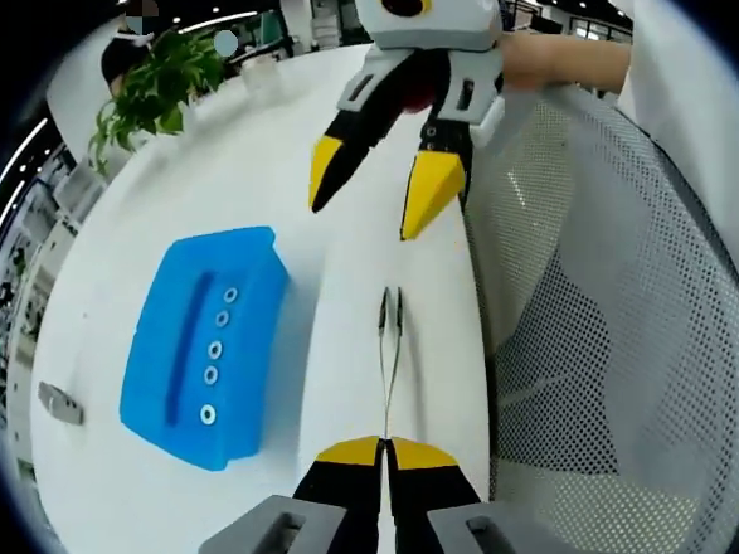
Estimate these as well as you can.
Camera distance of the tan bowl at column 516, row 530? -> I'd need a view that shows the tan bowl, and this one doesn't.
distance from the point at column 539, row 205 to the tweezers at column 383, row 319? -> around 7.0 in
